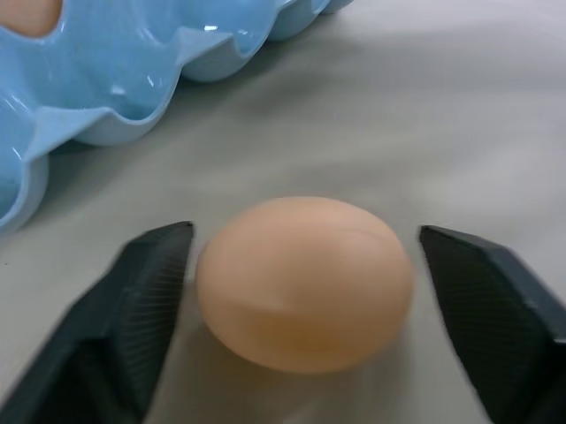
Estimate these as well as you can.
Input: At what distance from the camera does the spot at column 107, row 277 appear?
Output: The camera is 0.067 m from the spot at column 107, row 277.
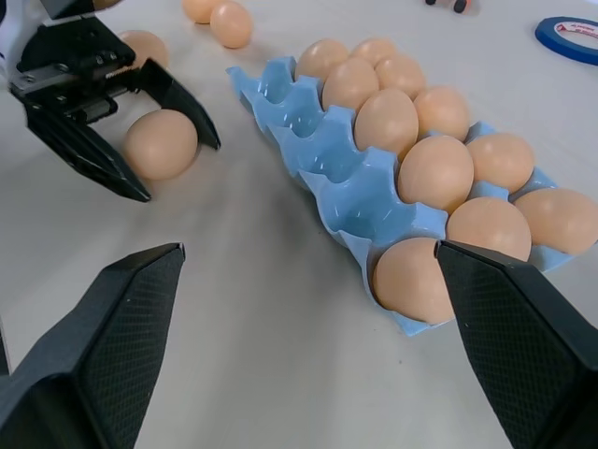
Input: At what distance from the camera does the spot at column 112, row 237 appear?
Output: The camera is 0.208 m from the spot at column 112, row 237.
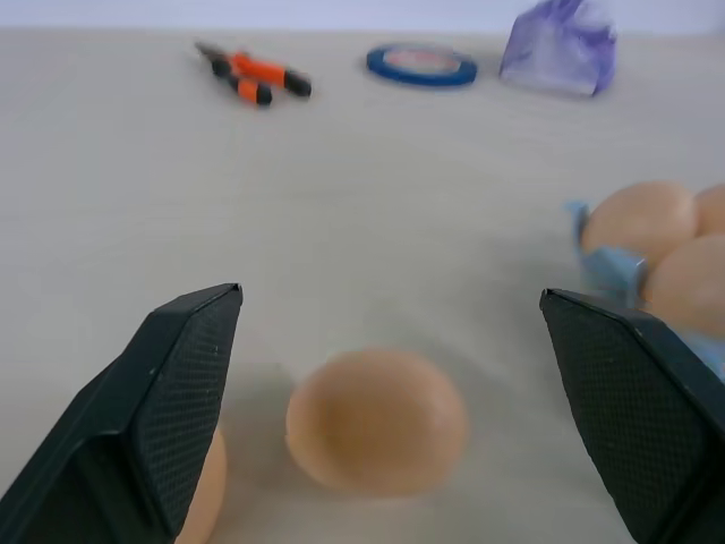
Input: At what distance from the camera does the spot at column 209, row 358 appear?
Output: The camera is 0.081 m from the spot at column 209, row 358.
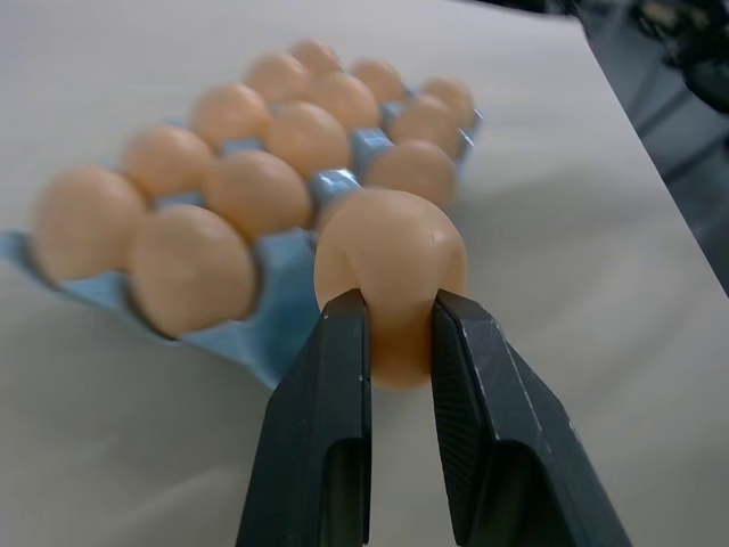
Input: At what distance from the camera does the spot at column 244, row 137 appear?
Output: The camera is 0.189 m from the spot at column 244, row 137.
